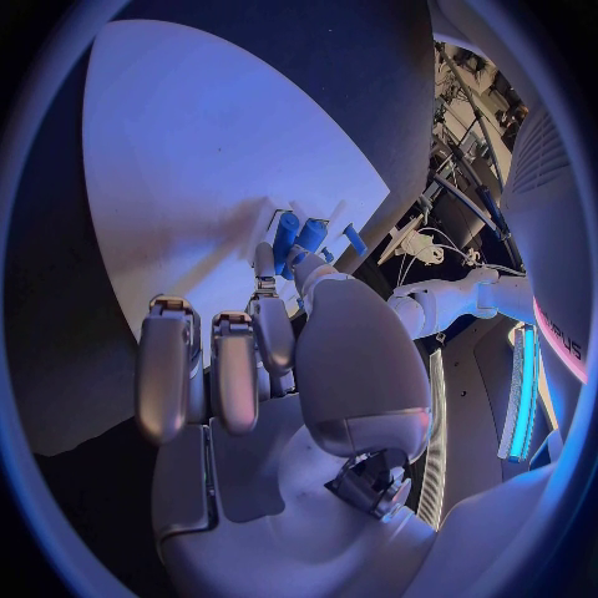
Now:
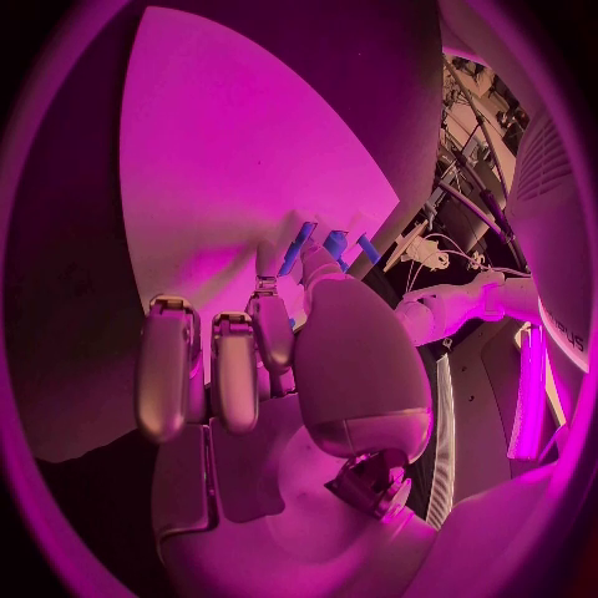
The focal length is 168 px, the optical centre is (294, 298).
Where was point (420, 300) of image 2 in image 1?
[411, 295]
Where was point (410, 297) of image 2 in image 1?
[400, 291]
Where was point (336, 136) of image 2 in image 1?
[311, 119]
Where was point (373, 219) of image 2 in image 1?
[361, 210]
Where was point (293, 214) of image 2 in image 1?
[265, 202]
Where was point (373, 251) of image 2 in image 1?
[359, 242]
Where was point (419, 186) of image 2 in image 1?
[412, 177]
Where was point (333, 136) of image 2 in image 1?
[306, 119]
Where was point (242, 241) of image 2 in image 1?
[212, 231]
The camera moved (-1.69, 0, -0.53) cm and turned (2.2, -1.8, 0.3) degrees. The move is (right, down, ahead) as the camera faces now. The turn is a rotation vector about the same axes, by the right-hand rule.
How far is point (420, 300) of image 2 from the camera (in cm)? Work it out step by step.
Match in image 1: (411, 295)
Lens distortion: too large to triangulate
Estimated depth ≈ 36.2 cm
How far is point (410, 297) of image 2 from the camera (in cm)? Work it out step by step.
Match in image 1: (400, 291)
Lens distortion: too large to triangulate
Estimated depth ≈ 38.0 cm
